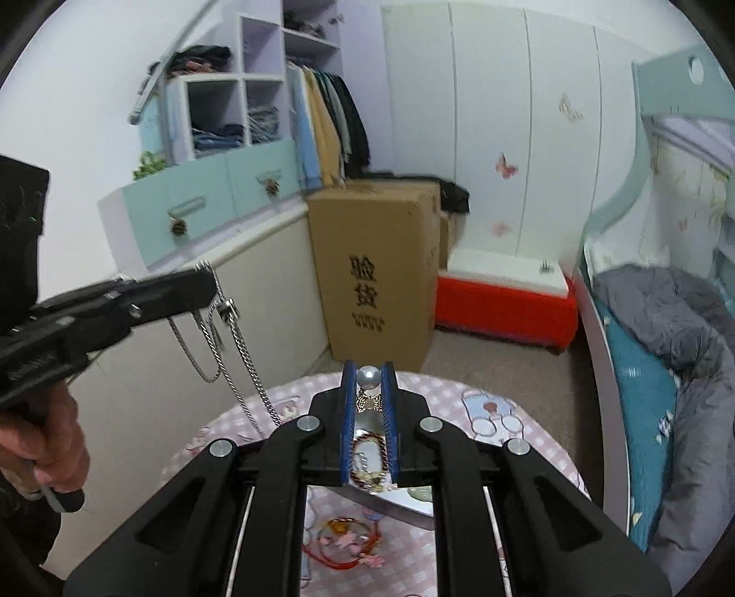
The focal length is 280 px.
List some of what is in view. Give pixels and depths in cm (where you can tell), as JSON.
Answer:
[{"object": "pearl charm", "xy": [369, 378], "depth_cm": 12.2}, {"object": "worktop", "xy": [528, 427], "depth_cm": 30.1}, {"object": "chain", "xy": [249, 363]}]

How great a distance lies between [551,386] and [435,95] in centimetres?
155.9

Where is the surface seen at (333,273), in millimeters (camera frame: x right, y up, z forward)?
(-133, 103, 1121)

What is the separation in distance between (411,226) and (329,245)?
1.091 feet

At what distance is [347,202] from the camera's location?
3.014 feet

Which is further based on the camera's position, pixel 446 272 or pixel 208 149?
pixel 446 272

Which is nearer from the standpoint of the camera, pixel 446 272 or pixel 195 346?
pixel 195 346

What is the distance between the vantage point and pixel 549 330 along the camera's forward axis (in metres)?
1.21

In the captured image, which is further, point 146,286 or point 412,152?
point 412,152

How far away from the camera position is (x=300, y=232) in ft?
3.40

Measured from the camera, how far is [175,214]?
25.37 inches

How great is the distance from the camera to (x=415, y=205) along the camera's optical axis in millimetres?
831

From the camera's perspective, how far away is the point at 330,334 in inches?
52.20

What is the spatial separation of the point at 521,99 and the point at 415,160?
68.1 centimetres

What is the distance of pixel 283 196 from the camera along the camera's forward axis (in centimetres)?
103.1

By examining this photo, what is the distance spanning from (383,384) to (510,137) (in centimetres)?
149.3

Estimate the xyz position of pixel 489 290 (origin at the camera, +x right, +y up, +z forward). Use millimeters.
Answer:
(575, 46, 1242)

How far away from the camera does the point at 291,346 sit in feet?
3.65
